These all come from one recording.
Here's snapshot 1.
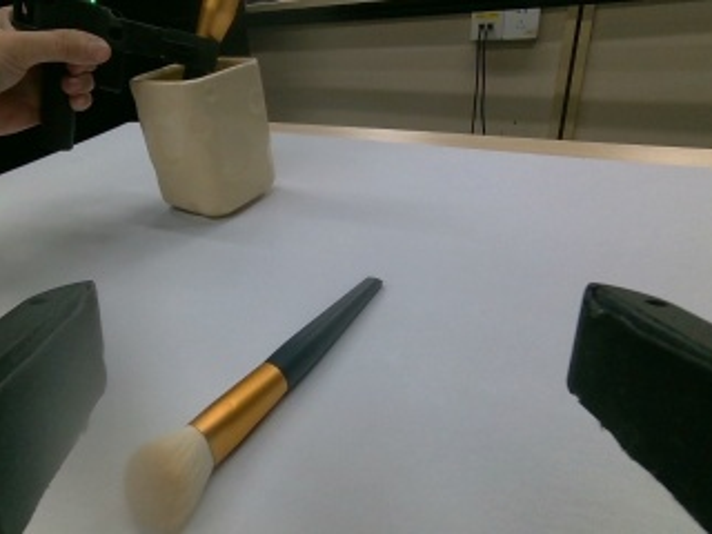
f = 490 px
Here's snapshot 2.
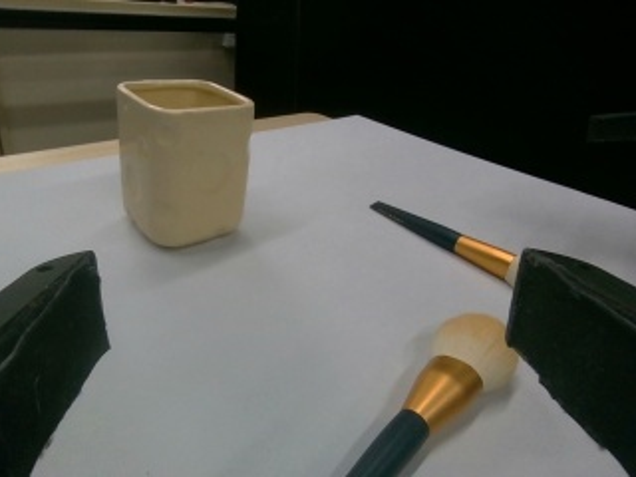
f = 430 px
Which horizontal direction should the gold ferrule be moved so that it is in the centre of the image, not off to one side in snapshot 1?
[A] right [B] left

[A] right

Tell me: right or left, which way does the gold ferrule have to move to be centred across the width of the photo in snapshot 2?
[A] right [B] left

[B] left

